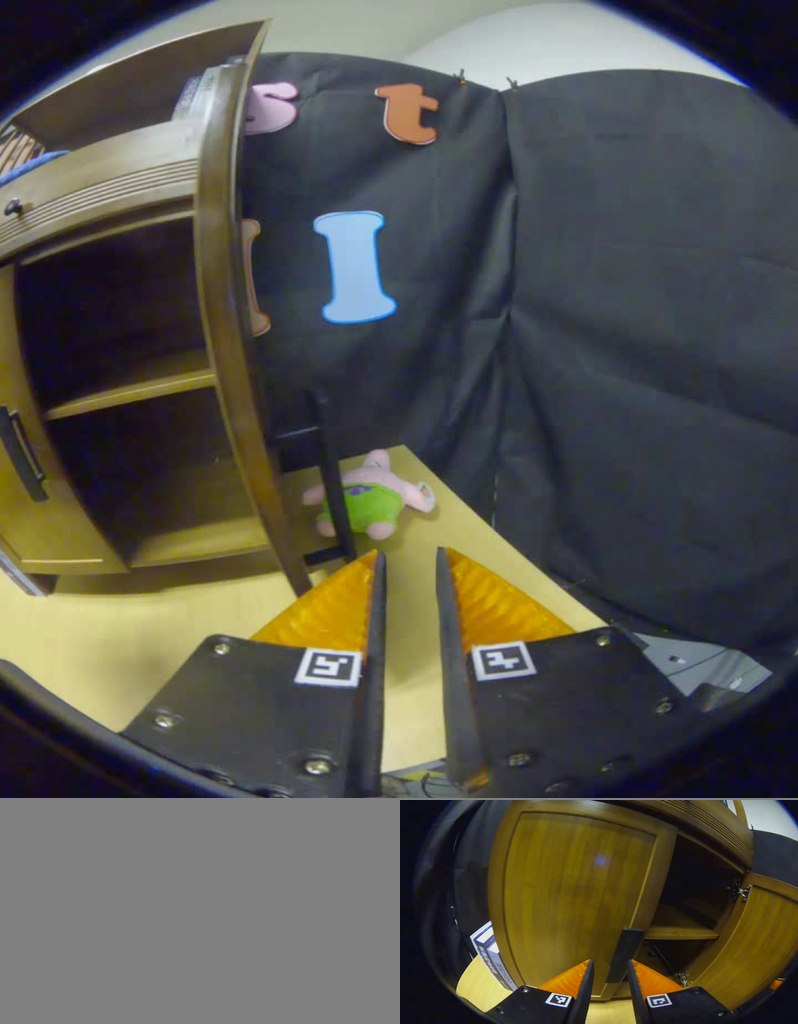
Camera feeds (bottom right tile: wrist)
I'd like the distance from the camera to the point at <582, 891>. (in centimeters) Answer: 18.5
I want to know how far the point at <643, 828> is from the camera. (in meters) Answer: 0.146
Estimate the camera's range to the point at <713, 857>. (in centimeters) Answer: 19.2
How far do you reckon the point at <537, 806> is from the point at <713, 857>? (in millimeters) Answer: 341
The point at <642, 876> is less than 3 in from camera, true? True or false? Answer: False.
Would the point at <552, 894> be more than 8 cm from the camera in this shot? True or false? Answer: True.
